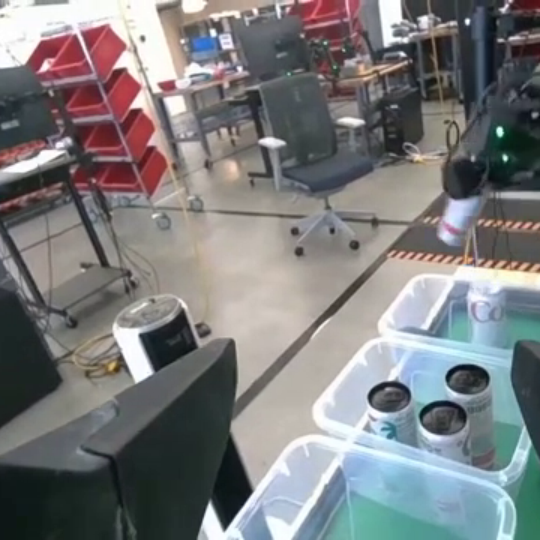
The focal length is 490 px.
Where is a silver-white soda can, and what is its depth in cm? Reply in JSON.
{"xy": [390, 395], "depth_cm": 60.1}
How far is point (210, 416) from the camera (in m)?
0.09
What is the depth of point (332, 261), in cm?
327.1
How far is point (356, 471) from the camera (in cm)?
56.1
